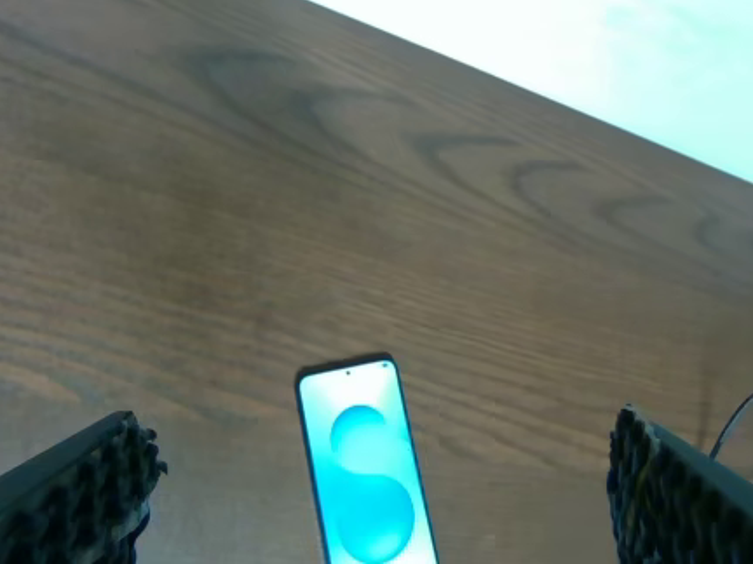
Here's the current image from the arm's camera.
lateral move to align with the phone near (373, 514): 0.009 meters to the left.
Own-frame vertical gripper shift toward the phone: Down.
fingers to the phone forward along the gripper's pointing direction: 0.188 meters.
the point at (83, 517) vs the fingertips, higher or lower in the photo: Lower.
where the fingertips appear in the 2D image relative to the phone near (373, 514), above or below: Above.
